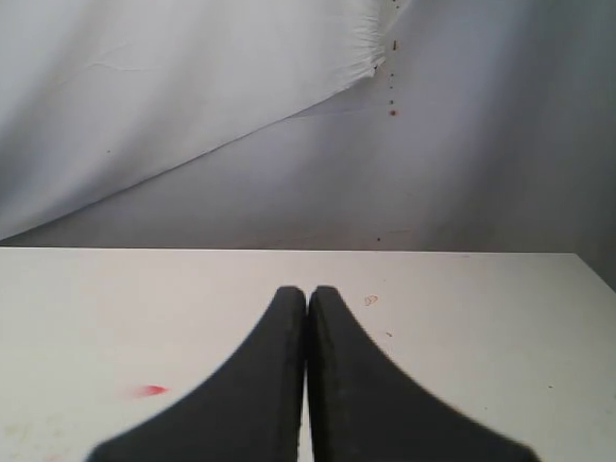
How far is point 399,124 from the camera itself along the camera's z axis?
0.81 m

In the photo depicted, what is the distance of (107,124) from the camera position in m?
0.76

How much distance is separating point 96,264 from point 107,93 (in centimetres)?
24.6

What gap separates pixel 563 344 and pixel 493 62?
17.08 inches

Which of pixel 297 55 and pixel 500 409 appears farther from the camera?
pixel 297 55

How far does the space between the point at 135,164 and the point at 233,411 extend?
78.0cm

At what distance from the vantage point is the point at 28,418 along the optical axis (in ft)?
1.40

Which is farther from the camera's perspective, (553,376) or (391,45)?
(391,45)

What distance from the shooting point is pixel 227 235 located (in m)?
0.88

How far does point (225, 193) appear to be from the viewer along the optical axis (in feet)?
2.77

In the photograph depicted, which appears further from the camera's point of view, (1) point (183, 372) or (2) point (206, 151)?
(2) point (206, 151)

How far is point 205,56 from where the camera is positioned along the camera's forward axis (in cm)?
73.0

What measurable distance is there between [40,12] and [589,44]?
75.6 cm

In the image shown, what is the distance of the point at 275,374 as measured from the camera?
8.4cm

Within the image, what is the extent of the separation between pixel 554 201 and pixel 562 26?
27.3cm

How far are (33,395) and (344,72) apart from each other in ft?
1.85

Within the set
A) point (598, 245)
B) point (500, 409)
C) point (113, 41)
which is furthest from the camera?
point (598, 245)

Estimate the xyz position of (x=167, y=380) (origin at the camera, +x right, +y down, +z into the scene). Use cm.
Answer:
(-12.5, 13.3, 47.3)

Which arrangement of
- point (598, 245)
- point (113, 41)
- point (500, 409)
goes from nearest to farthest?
1. point (500, 409)
2. point (113, 41)
3. point (598, 245)

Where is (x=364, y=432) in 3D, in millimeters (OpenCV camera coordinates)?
(7, 25, 66)

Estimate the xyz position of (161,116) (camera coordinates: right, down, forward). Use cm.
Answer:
(-21.5, -16.9, 76.3)

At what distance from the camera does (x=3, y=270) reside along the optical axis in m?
0.66

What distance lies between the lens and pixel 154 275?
2.148 feet
